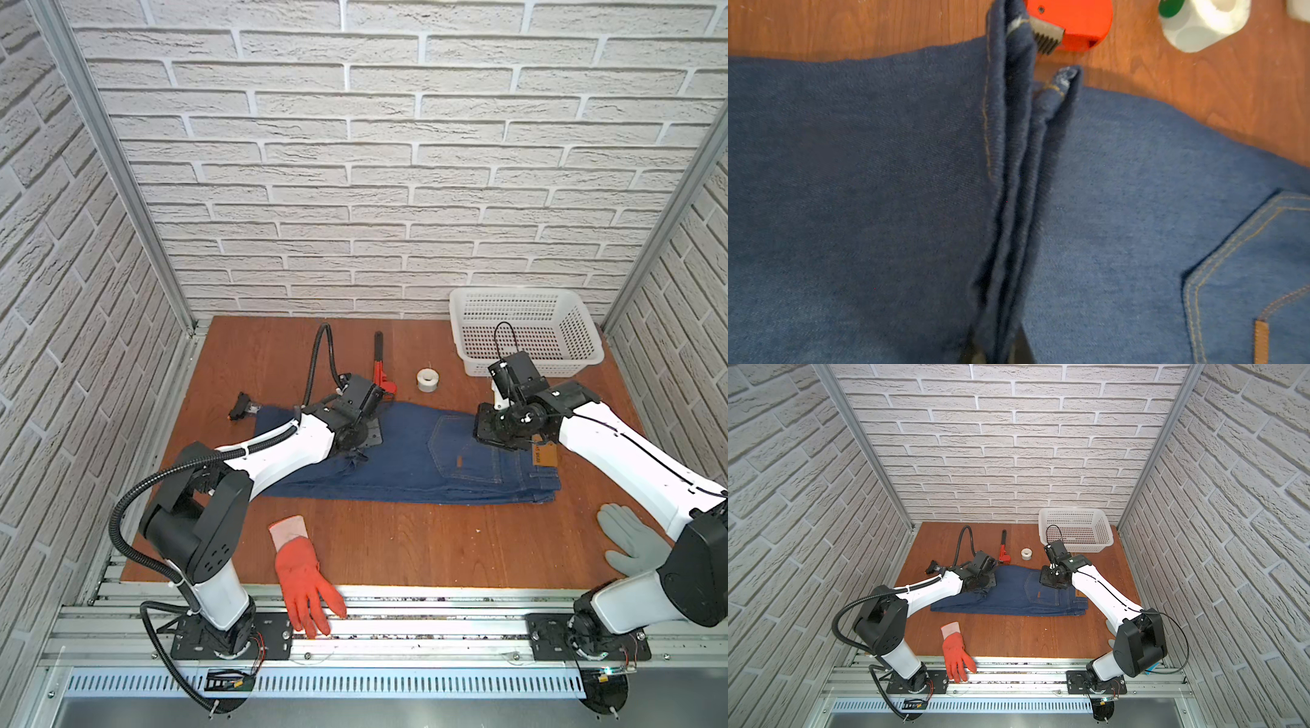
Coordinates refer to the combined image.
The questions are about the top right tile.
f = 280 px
The picture puts the point at column 1174, row 5 at a depth of twenty-one centimetres.
From where the picture was taken, the point at column 1078, row 272 is about seventeen centimetres away.
The estimated depth of the point at column 1226, row 280 from the camera is twenty centimetres.
Along the camera's viewing axis, the point at column 1011, row 250 is ten centimetres out.
